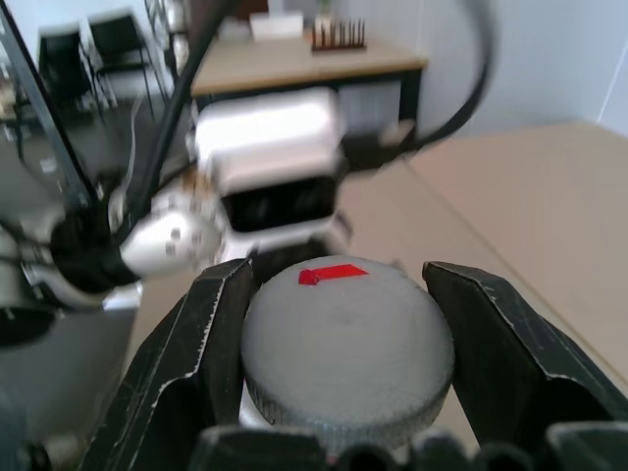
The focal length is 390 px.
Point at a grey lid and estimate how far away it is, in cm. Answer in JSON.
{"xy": [347, 357], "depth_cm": 7.7}
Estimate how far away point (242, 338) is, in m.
0.08
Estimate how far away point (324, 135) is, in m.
0.12
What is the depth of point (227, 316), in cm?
7.6
